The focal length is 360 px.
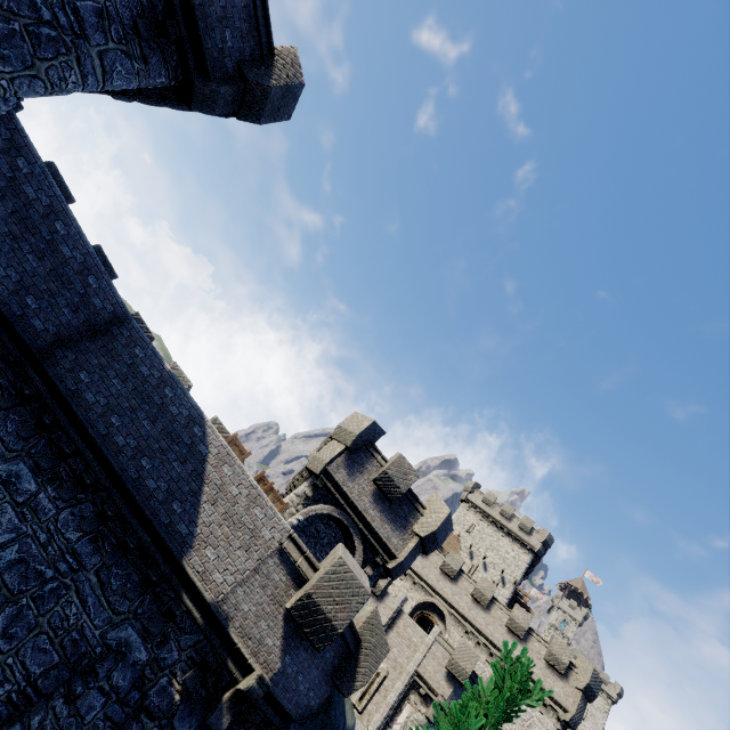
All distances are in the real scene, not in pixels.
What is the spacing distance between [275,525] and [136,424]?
15.8ft

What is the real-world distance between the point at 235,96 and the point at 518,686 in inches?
582

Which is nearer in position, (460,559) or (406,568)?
(406,568)

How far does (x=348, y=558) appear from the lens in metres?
10.6

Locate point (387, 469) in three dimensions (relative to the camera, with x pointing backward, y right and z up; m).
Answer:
(-16.25, 0.99, -4.65)

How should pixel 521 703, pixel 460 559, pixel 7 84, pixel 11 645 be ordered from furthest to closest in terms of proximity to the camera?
pixel 460 559, pixel 11 645, pixel 7 84, pixel 521 703

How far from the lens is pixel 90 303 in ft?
35.0

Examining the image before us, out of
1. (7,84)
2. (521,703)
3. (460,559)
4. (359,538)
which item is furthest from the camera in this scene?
(460,559)

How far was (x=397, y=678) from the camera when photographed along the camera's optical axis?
75.2 feet

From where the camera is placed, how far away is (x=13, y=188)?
9070mm

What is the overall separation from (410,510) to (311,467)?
4.81m

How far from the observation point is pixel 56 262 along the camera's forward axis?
995 cm

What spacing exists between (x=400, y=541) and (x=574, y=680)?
21.9 metres

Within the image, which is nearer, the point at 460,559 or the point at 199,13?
the point at 199,13

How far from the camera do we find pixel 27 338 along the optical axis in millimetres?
9875

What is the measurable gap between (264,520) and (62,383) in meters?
6.71

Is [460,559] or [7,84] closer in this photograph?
[7,84]

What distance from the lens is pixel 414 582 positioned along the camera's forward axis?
1198 inches

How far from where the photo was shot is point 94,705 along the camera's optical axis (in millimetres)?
7684

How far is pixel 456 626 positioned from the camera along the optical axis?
1113 inches

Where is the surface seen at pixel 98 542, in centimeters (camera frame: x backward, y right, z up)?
(-922, -673, -448)

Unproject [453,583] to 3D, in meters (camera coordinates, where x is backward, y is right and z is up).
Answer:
(-30.22, 7.32, -18.08)

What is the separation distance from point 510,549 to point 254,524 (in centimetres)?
4369
